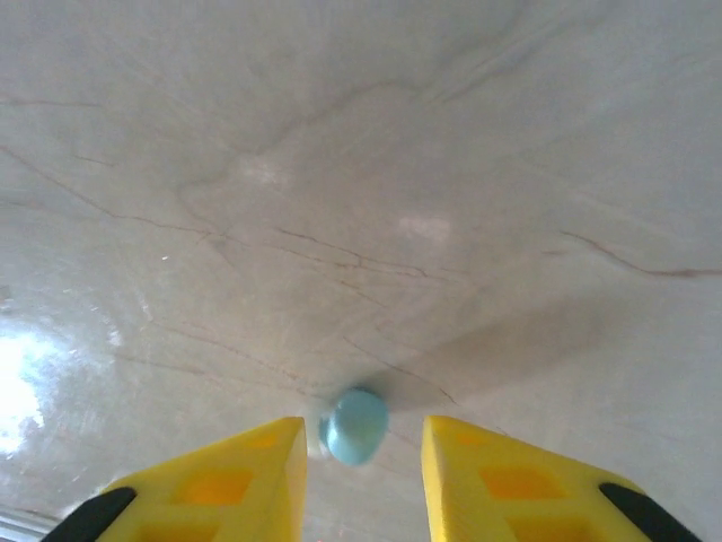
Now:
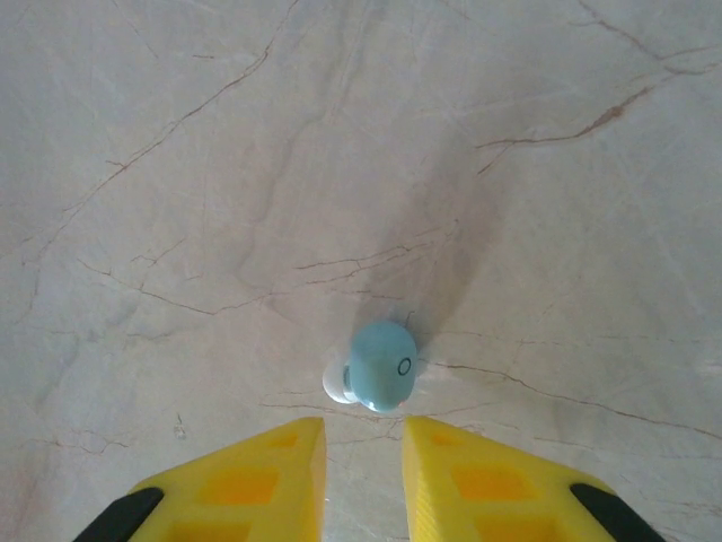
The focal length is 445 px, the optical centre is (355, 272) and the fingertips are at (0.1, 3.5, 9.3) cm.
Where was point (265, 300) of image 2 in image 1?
[210, 238]
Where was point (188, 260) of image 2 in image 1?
[95, 136]
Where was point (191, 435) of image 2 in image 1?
[21, 313]
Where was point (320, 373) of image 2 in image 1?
[251, 326]
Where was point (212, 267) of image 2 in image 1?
[138, 165]
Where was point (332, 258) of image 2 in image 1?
[331, 241]
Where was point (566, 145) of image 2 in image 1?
[634, 275]
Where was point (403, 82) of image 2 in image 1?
[548, 124]
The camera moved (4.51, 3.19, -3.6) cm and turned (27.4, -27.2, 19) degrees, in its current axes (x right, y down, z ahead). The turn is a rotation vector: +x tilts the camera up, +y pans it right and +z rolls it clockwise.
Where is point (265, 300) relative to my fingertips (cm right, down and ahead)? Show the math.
Same point in image 1: (210, 238)
Lens distortion: small
Corrected for the turn = (210, 238) rotated by (-27.4, 27.2, -19) degrees = (459, 475)
Shift in x = 459 - 265 = 194 px
Pixels from centre = 459 - 355 = 104 px
Depth = (focal length * move right - pixels from centre * move ahead) / shift = (445 * 4.51 - 104 * (-3.6)) / 194 = (2006.95 - (-374.4)) / 194 = 2381.35 / 194 = 12.3 cm
Right of the camera = (x - centre x) * depth / focal length = (265 - 355) * 12.3 / 445 = -2.5 cm
Down from the camera = (y - centre y) * depth / focal length = (300 - 272) * 12.3 / 445 = 0.8 cm
Offset = (right, down, depth) - fingertips = (-2.5, 0.8, 12.3) - (0.1, 3.5, 9.3) = (-2.6, -2.7, 3.0) cm
Between the fingers? no
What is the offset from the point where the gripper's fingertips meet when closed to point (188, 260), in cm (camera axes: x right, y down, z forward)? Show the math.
Same point in image 1: (95, 136)
Lens distortion: small
Corrected for the turn = (95, 136) rotated by (-27.4, 27.2, -19) degrees = (338, 405)
Shift in x = 338 - 188 = 150 px
Pixels from centre = 338 - 355 = -17 px
Depth = (focal length * move right - pixels from centre * move ahead) / shift = (445 * 4.51 - (-17) * (-3.6)) / 150 = (2006.95 - 61.2) / 150 = 1945.75 / 150 = 13.0 cm
Right of the camera = (x - centre x) * depth / focal length = (188 - 355) * 13.0 / 445 = -4.9 cm
Down from the camera = (y - centre y) * depth / focal length = (260 - 272) * 13.0 / 445 = -0.4 cm
Offset = (right, down, depth) - fingertips = (-4.9, -0.4, 13.0) - (0.1, 3.5, 9.3) = (-5.0, -3.9, 3.7) cm
Between the fingers? no
